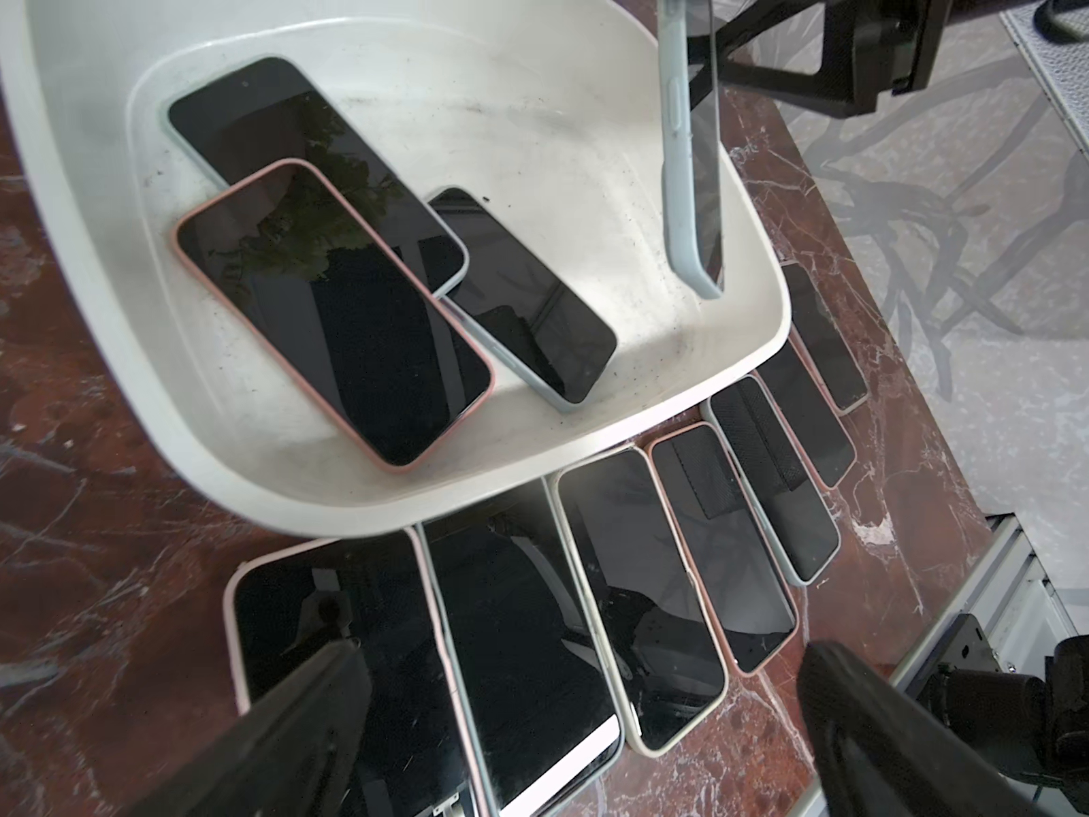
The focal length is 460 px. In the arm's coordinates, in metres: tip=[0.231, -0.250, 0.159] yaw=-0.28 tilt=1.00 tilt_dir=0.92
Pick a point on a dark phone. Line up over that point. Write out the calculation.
Dark phone: at (509, 293)
Going straight down, the gripper lands at: (431, 647)
Offset right in the picture ≈ 0.023 m
Offset up in the picture ≈ 0.185 m
Picture right, in the arm's axes = (cos(yaw), sin(yaw)) = (cos(-0.28), sin(-0.28)) = (0.961, -0.276)
Picture up, in the arm's axes = (-sin(yaw), cos(yaw)) = (0.276, 0.961)
Move = offset right * picture right + offset up * picture up = 0.023 * (0.961, -0.276) + 0.185 * (0.276, 0.961) = (0.073, 0.171) m
New position = tip + move = (0.231, -0.250) + (0.073, 0.171) = (0.304, -0.079) m
Length of the move = sqrt(0.073^2 + 0.171^2) = 0.186 m
Already lined up (within 0.02 m)? 0.186 >= 0.02, so no
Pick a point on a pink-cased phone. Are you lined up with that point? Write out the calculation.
Pink-cased phone: at (191, 267)
Going straight down, the gripper lands at: (431, 647)
Offset right in the picture ≈ -0.126 m
Offset up in the picture ≈ 0.146 m
Picture right, in the arm's axes = (cos(yaw), sin(yaw)) = (cos(-0.28), sin(-0.28)) = (0.961, -0.276)
Picture up, in the arm's axes = (-sin(yaw), cos(yaw)) = (0.276, 0.961)
Move = offset right * picture right + offset up * picture up = -0.126 * (0.961, -0.276) + 0.146 * (0.276, 0.961) = (-0.081, 0.175) m
New position = tip + move = (0.231, -0.250) + (-0.081, 0.175) = (0.150, -0.075) m
Length of the move = sqrt((-0.081)^2 + 0.175^2) = 0.193 m
Lined up (within 0.02 m)? 0.193 >= 0.02, so no
